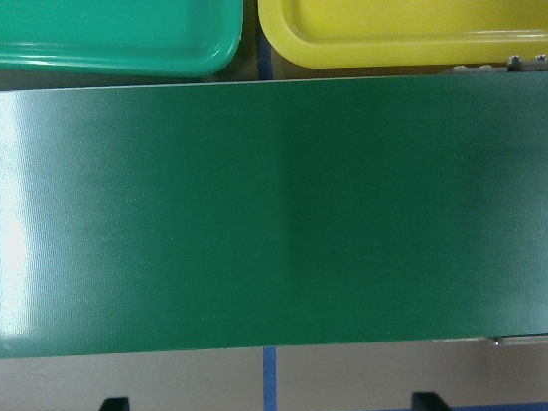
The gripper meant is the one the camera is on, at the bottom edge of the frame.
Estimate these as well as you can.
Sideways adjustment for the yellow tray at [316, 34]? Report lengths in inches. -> 1.7 to the right
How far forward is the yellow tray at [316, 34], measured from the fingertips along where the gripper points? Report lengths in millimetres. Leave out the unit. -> 164
